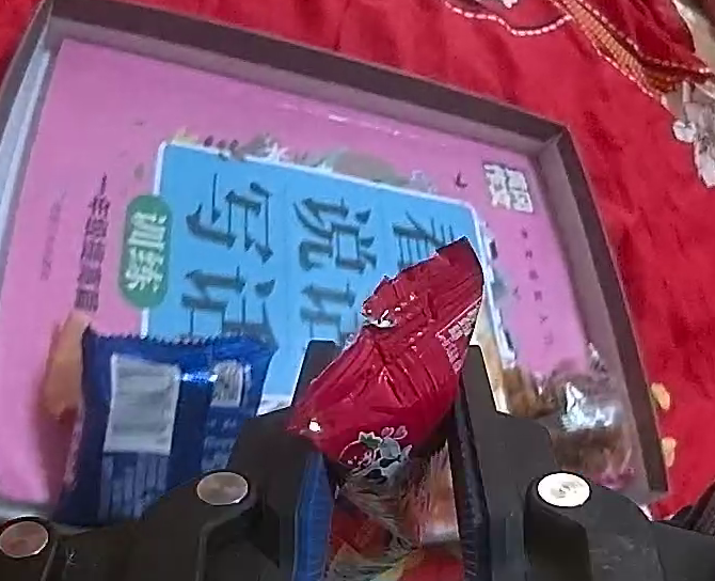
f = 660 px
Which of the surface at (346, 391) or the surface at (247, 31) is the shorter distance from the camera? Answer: the surface at (346, 391)
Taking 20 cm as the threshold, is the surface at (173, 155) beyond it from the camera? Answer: yes
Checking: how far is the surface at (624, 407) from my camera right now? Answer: 30.8 cm
